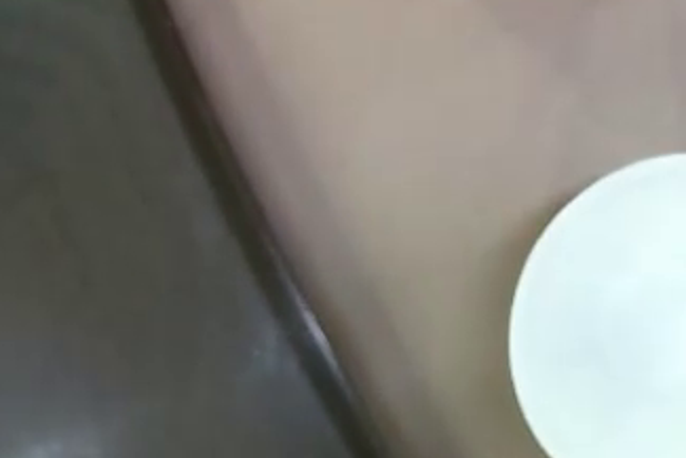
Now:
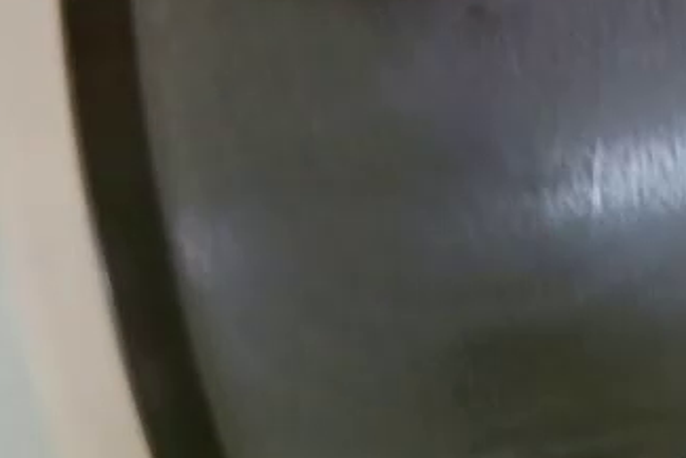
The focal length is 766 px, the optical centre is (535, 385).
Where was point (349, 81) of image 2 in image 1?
out of view
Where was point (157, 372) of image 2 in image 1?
out of view
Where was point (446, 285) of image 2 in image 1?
out of view
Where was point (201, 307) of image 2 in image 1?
out of view
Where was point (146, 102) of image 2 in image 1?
out of view
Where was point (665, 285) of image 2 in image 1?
out of view
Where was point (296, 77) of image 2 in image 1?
out of view
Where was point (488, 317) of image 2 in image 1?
out of view
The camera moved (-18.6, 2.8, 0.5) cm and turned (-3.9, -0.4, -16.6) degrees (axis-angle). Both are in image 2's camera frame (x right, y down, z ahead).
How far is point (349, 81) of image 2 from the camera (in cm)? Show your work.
Same point in image 1: out of view, so can't triangulate
Estimated depth ≈ 24.9 cm
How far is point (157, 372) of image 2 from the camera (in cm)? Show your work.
Same point in image 1: out of view, so can't triangulate
Estimated depth ≈ 26.3 cm
